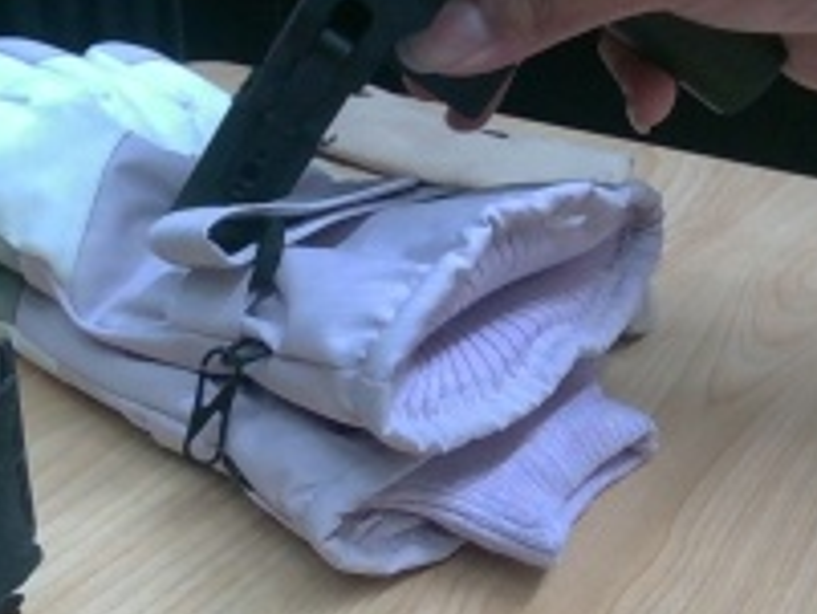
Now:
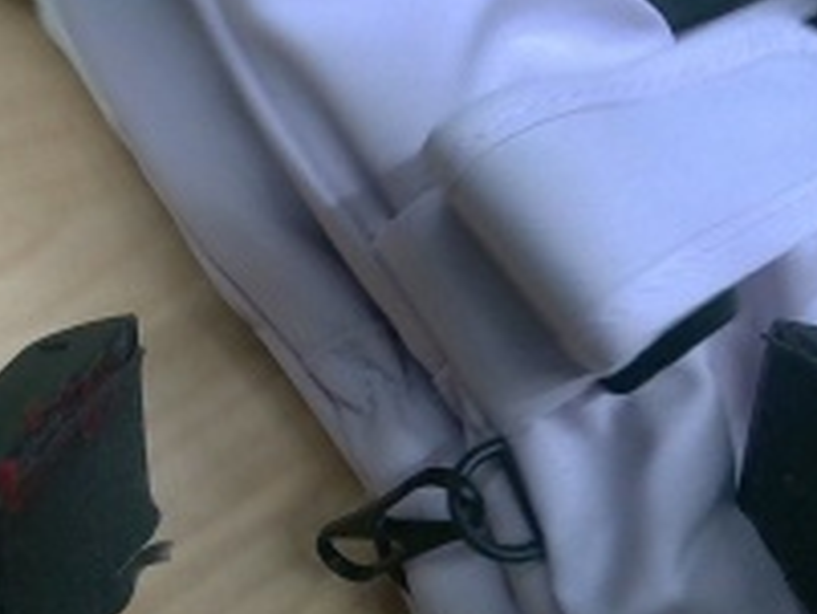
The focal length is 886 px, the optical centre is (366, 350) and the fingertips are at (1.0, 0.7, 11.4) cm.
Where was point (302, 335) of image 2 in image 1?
[166, 398]
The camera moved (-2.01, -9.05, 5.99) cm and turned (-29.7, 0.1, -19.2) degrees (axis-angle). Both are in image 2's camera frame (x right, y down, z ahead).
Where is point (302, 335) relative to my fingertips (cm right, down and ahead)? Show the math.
In image 1: (166, 398)
Lens distortion: small
With the camera's turn undone = (166, 398) rotated by (29.7, -0.1, 19.2) degrees = (216, -168)
Disparity in y = -168 - 335 = -503 px
Pixels from centre = -168 - 350 = -518 px
Depth = (focal length × move down - pixels from centre × move ahead) / disparity = (886 × (-9.05) - (-518) × 5.99) / (-503) = (-8018.3 - (-3102.82)) / (-503) = -4915.48 / (-503) = 9.8 cm
Right of the camera = (x - centre x) × depth / focal length = (302 - 366) × 9.8 / 886 = -0.7 cm
Down from the camera = (y - centre y) × depth / focal length = (335 - 350) × 9.8 / 886 = -0.2 cm
From the fingertips = (right, down, depth) - fingertips = (-0.7, -0.2, 9.8) - (1.0, 0.7, 11.4) = (-1.7, -0.9, -1.6) cm
Between the fingers? maybe
